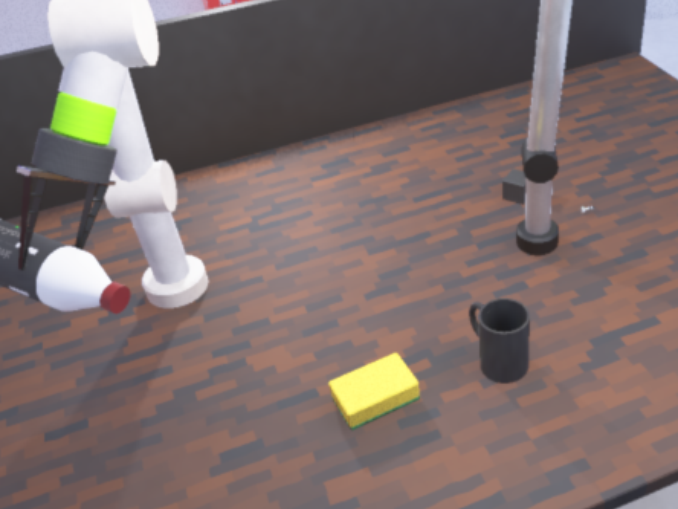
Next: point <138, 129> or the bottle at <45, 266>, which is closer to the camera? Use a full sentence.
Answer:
When point <138, 129> and the bottle at <45, 266> are compared by distance to the camera, the closer is the bottle at <45, 266>.
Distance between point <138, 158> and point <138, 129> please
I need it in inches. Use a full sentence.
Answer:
The actual distance between point <138, 158> and point <138, 129> is close to 1.6 inches.
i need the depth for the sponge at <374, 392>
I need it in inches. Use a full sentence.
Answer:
In this image, the depth of the sponge at <374, 392> is roughly 40.0 inches.
